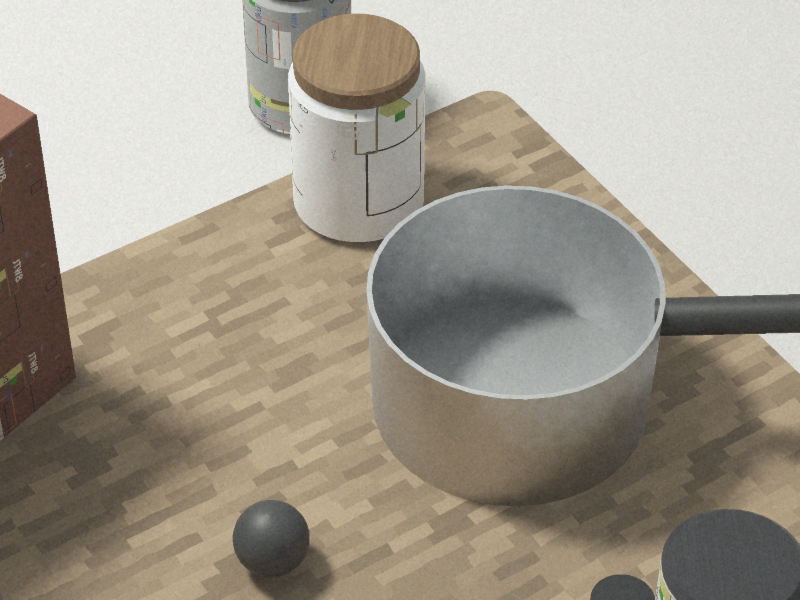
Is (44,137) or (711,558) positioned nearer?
(711,558)

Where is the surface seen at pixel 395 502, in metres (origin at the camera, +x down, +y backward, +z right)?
(0.116, -1.313, -0.003)

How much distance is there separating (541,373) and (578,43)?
1.046 ft

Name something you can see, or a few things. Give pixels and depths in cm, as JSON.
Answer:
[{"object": "ball", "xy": [271, 538], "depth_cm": 124.7}, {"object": "jar", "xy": [357, 126], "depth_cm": 138.3}]

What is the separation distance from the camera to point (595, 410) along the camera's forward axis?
126.7 cm

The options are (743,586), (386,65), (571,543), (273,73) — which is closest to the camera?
(743,586)

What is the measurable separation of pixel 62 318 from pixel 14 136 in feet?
0.501

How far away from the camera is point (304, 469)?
52.38 inches

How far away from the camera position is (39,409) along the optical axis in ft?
4.471

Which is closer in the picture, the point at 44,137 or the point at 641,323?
the point at 641,323

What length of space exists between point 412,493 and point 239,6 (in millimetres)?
463

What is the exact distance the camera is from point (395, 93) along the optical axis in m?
1.380

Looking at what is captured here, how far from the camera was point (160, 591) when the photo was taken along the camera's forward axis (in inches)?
49.97

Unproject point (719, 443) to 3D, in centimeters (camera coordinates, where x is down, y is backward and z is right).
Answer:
(8.4, -134.5, 18.8)

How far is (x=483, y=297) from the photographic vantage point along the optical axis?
1.419m

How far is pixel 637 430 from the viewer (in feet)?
4.355

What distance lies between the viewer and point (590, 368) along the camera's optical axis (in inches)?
54.36

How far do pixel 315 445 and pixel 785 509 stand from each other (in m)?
0.275
